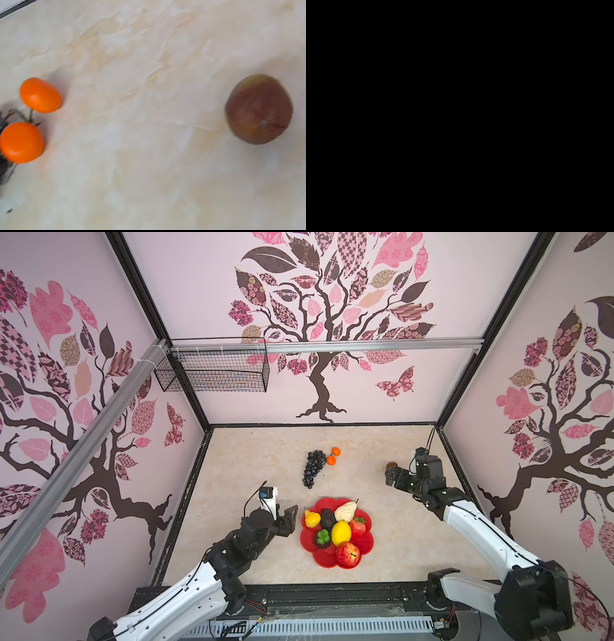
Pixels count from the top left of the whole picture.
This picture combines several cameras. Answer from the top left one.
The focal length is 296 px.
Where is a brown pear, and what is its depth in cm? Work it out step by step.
Pixel: (258, 109)
Endpoints: (229, 128), (286, 91)
Apparent size = sqrt((286 - 229)^2 + (128 - 91)^2) = 68 px
True size ≈ 4.9 cm
Depth = focal length * true size / apparent size = 296 * 4.9 / 68 = 21.3 cm
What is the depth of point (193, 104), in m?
0.292
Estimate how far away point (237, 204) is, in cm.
24.9
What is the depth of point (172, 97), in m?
0.302
